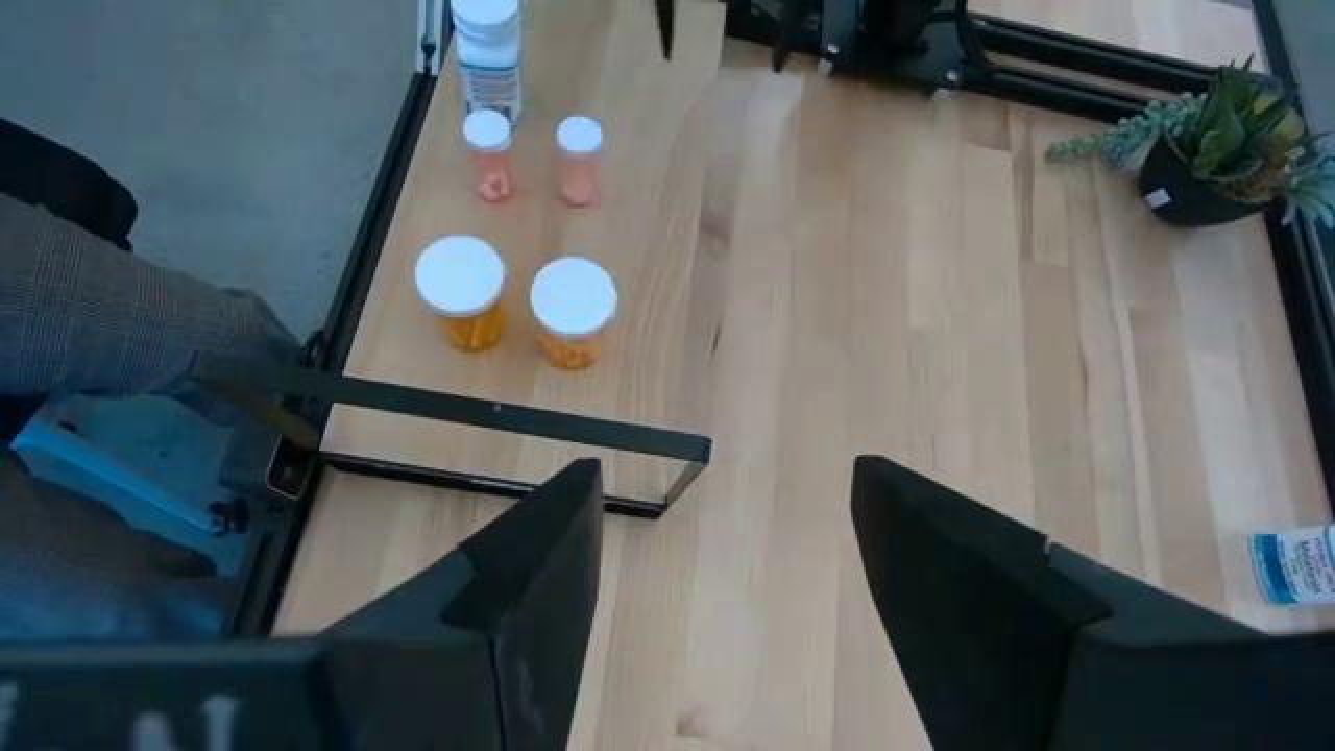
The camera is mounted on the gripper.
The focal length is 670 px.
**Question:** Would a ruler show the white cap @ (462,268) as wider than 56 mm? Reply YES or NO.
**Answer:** NO

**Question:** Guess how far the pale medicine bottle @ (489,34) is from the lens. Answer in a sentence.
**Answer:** The scene depth at the pale medicine bottle @ (489,34) is 396 mm.

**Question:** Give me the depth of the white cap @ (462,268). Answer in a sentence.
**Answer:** Looking through the camera, the white cap @ (462,268) is about 353 mm away.

